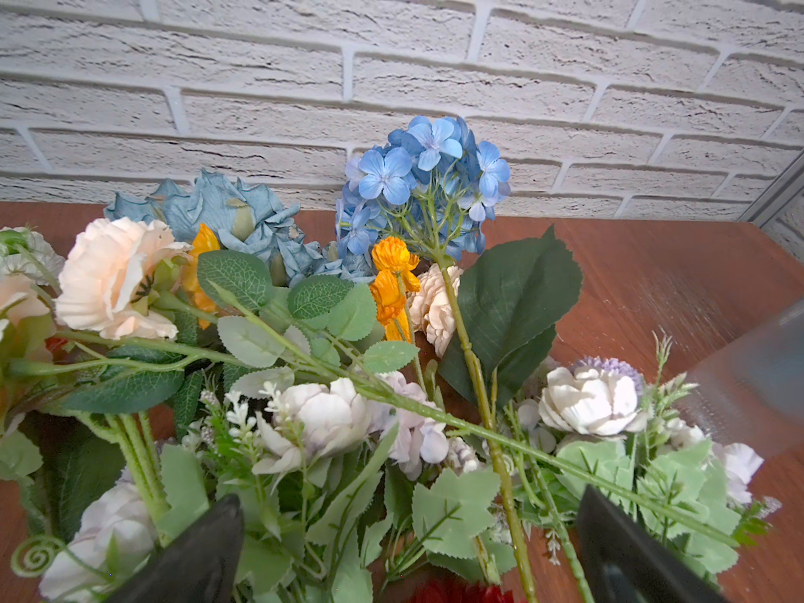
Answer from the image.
> If you covered the half of the photo that does show the white bloom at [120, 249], which half would stay visible, left or right?
Right
> On a centred gripper, which side is a bumper pad against the white bloom least needed, right or left?
Right
